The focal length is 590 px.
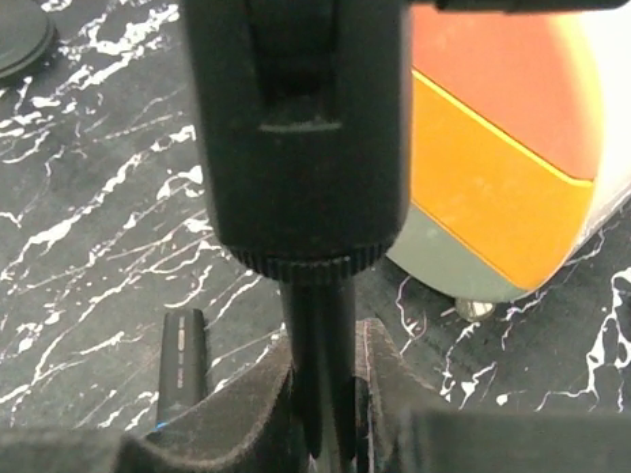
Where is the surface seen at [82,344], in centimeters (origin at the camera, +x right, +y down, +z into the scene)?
(-14.5, 6.8, 37.9)

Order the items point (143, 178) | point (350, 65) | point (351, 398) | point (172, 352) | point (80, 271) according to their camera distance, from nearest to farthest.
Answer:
point (350, 65) < point (351, 398) < point (172, 352) < point (80, 271) < point (143, 178)

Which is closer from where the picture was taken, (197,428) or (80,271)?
(197,428)

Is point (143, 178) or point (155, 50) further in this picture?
point (155, 50)

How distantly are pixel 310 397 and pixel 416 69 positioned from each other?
0.178 m

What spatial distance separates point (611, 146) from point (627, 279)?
0.213 meters

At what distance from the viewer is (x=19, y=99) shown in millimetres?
506

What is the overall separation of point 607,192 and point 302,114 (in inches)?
7.82

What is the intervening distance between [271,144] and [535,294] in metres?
0.349

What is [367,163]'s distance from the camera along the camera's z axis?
0.069 m

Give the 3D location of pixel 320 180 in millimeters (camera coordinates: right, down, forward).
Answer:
(1, -7, 69)

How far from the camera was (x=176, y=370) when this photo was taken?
0.351 metres

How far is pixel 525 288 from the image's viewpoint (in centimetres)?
27.6

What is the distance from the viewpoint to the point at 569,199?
0.220 meters

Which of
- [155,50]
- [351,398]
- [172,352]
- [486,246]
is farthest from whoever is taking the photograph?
[155,50]

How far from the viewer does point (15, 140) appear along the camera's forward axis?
480 mm

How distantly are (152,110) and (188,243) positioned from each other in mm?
138

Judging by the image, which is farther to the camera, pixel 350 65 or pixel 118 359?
pixel 118 359

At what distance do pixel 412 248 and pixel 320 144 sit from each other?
0.915 ft

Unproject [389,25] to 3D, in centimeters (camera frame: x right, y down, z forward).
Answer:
(0.8, -2.2, 6.3)

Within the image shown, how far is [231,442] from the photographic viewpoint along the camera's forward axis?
7.3 cm

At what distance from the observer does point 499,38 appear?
0.662ft

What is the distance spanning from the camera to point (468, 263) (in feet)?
0.980
